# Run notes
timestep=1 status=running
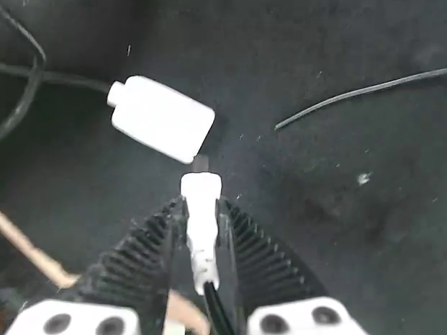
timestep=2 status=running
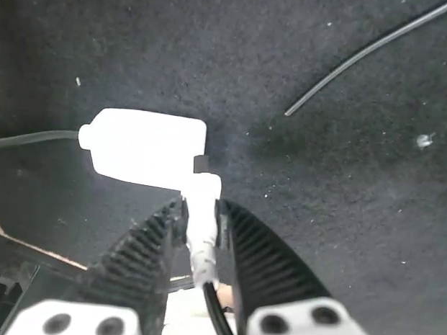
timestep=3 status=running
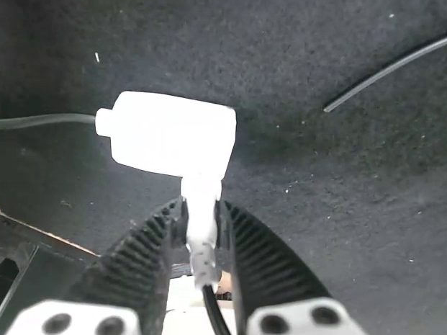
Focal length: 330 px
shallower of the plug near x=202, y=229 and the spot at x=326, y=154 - the plug near x=202, y=229
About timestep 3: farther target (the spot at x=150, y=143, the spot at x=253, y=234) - the spot at x=150, y=143
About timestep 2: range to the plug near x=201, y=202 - 5 inches
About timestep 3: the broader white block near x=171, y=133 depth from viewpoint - 5 inches
